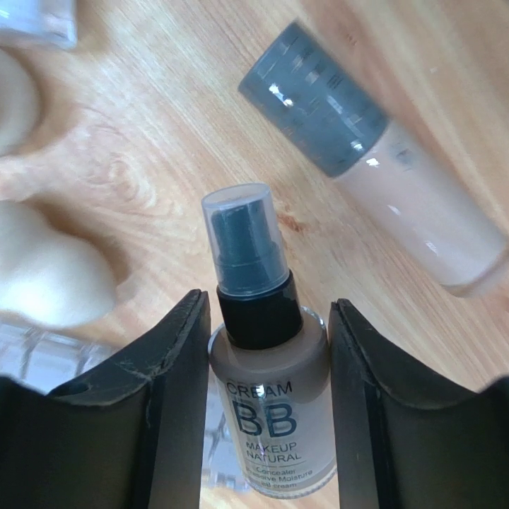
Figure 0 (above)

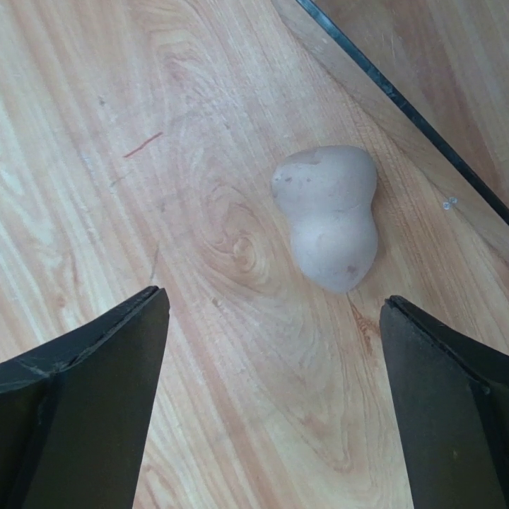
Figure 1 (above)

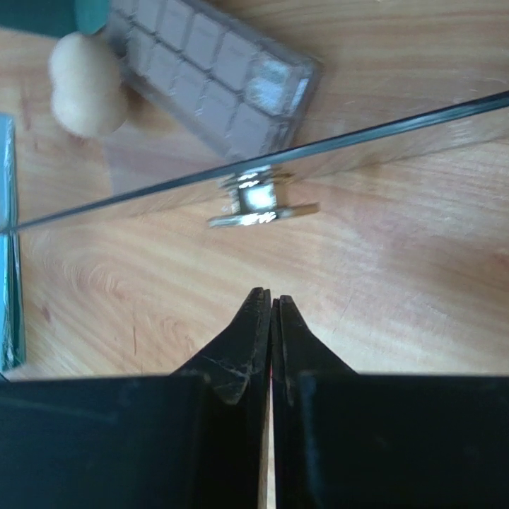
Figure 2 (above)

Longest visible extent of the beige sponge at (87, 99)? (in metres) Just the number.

0.050

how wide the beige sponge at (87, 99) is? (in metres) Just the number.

0.035

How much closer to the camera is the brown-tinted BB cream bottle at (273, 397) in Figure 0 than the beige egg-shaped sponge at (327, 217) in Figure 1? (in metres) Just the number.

0.055

